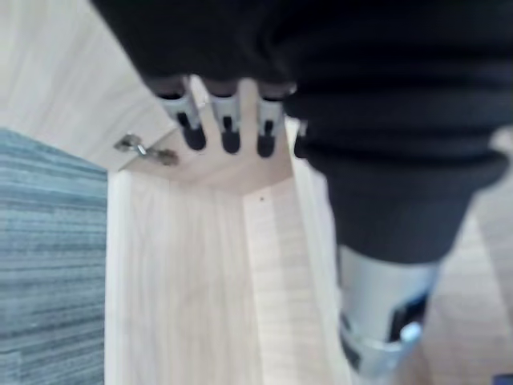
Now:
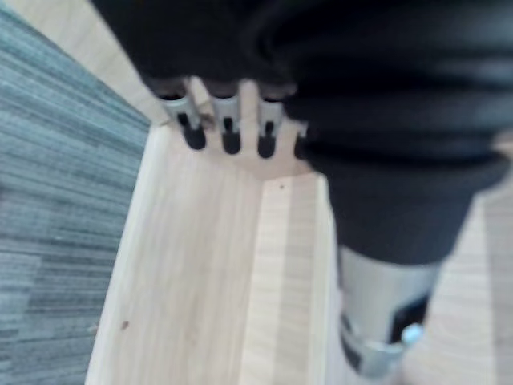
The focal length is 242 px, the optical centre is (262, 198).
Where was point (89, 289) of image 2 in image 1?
[84, 369]
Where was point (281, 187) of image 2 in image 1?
[261, 199]
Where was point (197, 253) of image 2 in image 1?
[191, 293]
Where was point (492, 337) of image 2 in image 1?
[501, 304]
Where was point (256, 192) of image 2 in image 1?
[237, 211]
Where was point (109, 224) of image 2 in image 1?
[87, 291]
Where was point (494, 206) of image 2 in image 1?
hidden
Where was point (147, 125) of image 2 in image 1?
[103, 173]
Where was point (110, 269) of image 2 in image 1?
[101, 340]
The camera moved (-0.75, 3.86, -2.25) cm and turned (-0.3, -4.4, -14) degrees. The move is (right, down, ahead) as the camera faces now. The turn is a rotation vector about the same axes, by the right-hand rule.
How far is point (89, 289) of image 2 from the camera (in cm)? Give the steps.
Match in image 1: (84, 369)
Lens distortion: small
Corrected for the turn = (84, 369) rotated by (0.3, 4.4, 14) degrees = (79, 315)
Disparity in y = 315 - 289 = 26 px
Pixels from centre = 315 - 198 = 117 px
Depth = (focal length * move down - pixels from centre * move ahead) / disparity = (242 * 3.86 - 117 * (-2.25)) / 26 = (934.12 - (-263.25)) / 26 = 1197.37 / 26 = 46.1 cm
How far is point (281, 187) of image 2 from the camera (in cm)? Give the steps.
Match in image 1: (261, 199)
Lens distortion: small
Corrected for the turn = (261, 199) rotated by (0.3, 4.4, 14) degrees = (279, 200)
Disparity in y = 200 - 187 = 13 px
Pixels from centre = 200 - 198 = 2 px
Depth = (focal length * move down - pixels from centre * move ahead) / disparity = (242 * 3.86 - 2 * (-2.25)) / 13 = (934.12 - (-4.5)) / 13 = 938.62 / 13 = 72.2 cm
